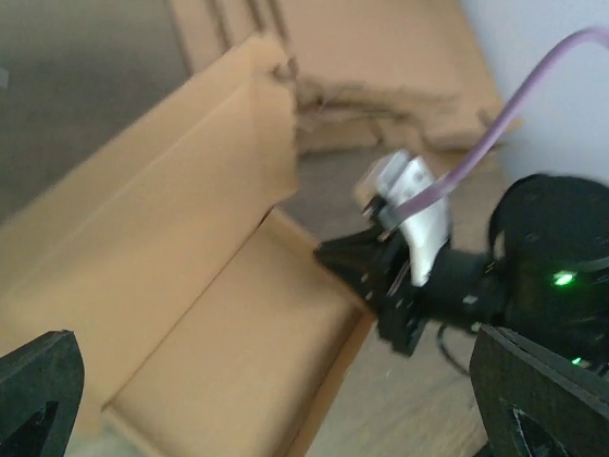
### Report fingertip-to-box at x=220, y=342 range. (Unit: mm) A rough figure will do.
269 millimeters

